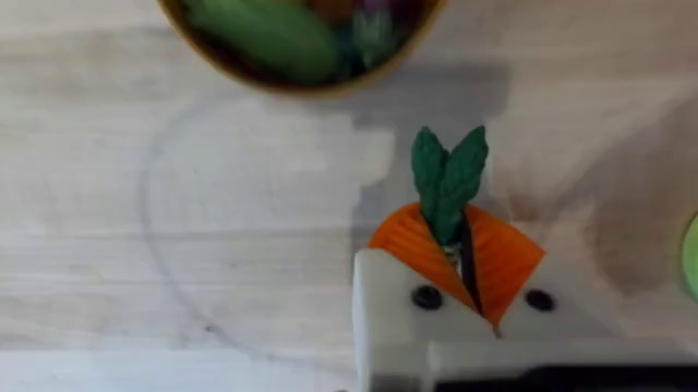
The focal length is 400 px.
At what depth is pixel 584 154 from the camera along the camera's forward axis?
27.6cm

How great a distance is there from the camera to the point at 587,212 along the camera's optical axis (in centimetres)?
28.4

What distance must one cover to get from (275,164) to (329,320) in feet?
0.41

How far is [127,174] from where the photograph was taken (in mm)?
296

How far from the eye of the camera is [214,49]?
194mm

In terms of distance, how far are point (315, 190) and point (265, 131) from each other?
2.18 inches

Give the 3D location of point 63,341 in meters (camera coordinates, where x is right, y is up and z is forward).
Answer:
(-0.228, -0.114, 0.321)

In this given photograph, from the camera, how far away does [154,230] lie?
0.30m

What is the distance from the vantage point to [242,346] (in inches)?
12.33

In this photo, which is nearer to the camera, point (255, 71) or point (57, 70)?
point (255, 71)

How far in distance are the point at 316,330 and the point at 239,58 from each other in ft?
0.67

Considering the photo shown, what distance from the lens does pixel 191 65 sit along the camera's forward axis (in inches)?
10.91

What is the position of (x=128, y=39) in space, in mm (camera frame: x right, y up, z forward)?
(-151, 111, 275)

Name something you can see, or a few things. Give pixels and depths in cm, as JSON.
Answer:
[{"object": "bench", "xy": [164, 218], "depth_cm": 30.0}, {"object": "bucket", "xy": [300, 49], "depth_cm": 20.4}, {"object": "vegetable", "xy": [447, 186], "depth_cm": 17.4}]

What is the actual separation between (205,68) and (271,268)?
15.2 centimetres

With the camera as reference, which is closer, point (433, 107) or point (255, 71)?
point (255, 71)

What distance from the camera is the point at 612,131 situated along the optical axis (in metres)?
0.27

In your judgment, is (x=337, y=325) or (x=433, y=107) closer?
(x=433, y=107)
